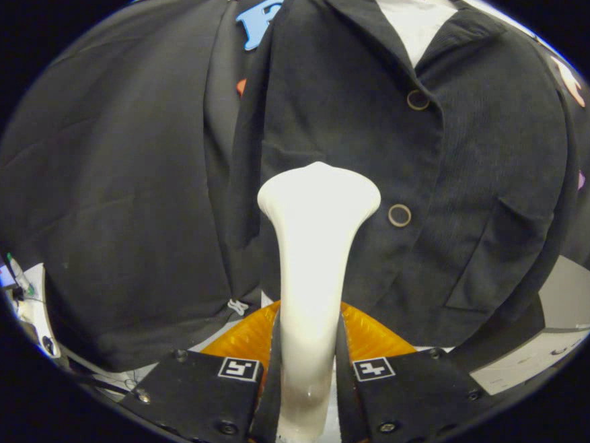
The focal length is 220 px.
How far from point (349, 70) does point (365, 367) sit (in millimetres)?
239

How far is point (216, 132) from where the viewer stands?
666 millimetres

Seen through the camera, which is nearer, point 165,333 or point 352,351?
point 352,351

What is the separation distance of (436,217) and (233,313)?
1279 mm

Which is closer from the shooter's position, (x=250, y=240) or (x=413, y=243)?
(x=413, y=243)

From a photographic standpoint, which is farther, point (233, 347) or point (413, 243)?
point (413, 243)

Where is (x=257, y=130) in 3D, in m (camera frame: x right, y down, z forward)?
(-0.046, -0.120, 0.230)

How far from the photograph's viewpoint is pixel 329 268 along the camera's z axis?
122 mm

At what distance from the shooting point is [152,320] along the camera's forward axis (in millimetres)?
796

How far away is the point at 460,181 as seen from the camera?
0.14m

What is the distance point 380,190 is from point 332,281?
0.336 feet

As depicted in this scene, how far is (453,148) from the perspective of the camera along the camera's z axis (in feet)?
0.44

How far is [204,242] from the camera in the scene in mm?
865

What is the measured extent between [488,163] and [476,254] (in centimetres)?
9.9

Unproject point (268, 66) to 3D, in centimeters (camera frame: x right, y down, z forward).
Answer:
(-3.8, -21.1, 19.1)

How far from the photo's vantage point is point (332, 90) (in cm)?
16.2

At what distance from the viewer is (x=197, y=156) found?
0.69 m
